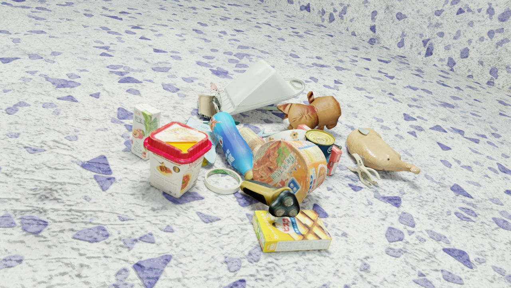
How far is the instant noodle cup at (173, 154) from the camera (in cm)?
77.6
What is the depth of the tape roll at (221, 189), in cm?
84.1
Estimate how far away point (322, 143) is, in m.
0.988
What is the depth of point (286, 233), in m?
0.713
